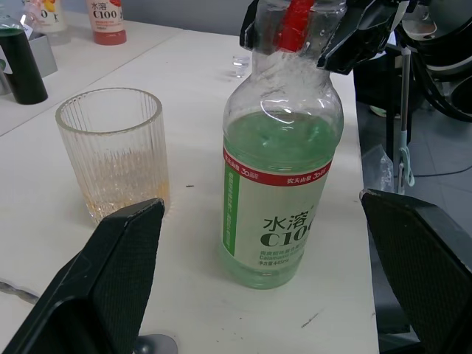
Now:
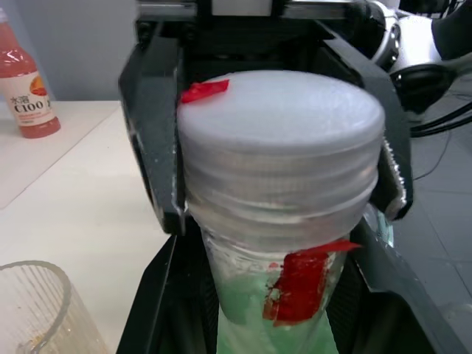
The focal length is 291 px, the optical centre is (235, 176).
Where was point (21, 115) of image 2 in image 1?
[98, 21]
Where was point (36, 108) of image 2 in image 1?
[111, 16]
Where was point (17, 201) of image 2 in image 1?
[92, 87]
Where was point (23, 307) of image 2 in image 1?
[119, 125]
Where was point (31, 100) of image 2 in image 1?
[108, 8]
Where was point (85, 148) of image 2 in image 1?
[147, 60]
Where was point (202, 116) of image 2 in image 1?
out of view
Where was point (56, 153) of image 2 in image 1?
[122, 59]
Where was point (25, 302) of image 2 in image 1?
[121, 122]
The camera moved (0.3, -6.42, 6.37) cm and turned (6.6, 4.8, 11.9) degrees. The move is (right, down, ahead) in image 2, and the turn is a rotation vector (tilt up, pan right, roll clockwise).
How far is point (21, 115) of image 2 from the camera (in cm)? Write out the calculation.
In image 1: (98, 21)
Lens distortion: small
With the camera's turn undone = (98, 21) rotated by (-6.6, -4.8, -11.9) degrees = (48, 89)
Parallax in x = 48 - 21 = 27 px
Pixels from centre = 48 - 235 = -187 px
Depth = (focal length * move right - pixels from centre * move ahead) / parallax = (291 * 0.3 - (-187) * 6.37) / 27 = (87.3 - (-1191.19)) / 27 = 1278.49 / 27 = 47.4 cm
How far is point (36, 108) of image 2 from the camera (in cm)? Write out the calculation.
In image 1: (111, 16)
Lens distortion: small
With the camera's turn undone = (111, 16) rotated by (-6.6, -4.8, -11.9) degrees = (61, 82)
Parallax in y = 82 - 108 = -26 px
Pixels from centre = 82 - 176 = -94 px
Depth = (focal length * move down - pixels from centre * move ahead) / parallax = (291 * (-6.42) - (-94) * 6.37) / (-26) = (-1868.22 - (-598.78)) / (-26) = -1269.44 / (-26) = 48.8 cm
